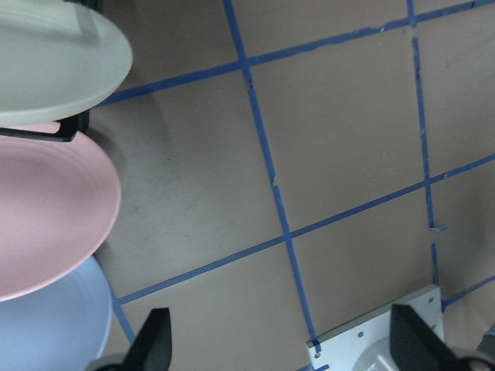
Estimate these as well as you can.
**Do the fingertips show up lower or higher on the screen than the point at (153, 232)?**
Lower

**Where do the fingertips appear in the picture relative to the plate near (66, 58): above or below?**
Below

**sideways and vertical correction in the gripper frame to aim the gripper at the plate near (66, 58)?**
16.3 centimeters to the left, 14.7 centimeters up

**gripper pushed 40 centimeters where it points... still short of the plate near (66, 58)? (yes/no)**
No

